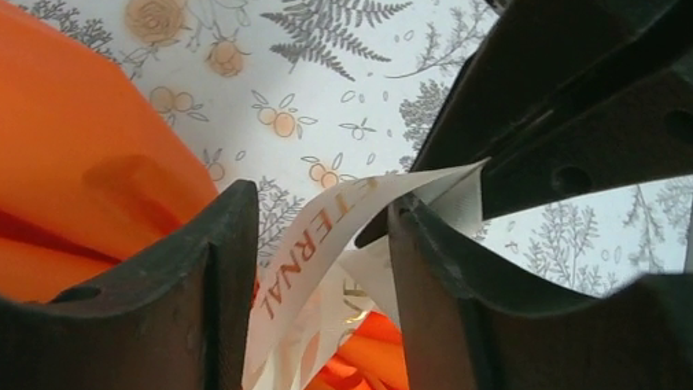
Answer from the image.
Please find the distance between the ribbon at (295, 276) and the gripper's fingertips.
around 0.024 m
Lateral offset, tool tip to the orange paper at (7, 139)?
left: 0.093 m
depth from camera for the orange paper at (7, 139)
around 0.159 m
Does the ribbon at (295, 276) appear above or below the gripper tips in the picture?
below
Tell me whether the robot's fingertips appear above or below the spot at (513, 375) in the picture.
above
